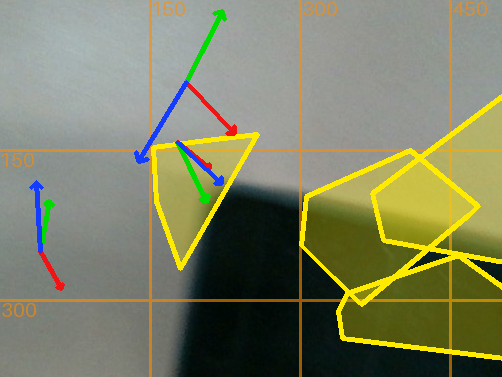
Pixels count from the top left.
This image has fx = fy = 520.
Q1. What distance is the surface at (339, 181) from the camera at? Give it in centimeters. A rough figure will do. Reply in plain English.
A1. Estimated at 30 centimeters.

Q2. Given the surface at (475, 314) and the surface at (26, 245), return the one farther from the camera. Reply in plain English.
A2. The surface at (26, 245), I'd say.

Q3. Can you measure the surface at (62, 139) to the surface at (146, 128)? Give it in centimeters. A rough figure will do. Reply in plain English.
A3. My estimate is 6 centimeters.

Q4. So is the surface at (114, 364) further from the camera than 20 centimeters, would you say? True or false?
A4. true

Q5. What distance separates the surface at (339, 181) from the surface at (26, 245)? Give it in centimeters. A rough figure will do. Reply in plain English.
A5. It's about 21 centimeters.

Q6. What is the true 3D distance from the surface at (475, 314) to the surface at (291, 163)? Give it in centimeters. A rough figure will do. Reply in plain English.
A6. It's about 14 centimeters.

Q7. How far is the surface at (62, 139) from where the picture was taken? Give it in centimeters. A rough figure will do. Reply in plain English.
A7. It's about 34 centimeters away.

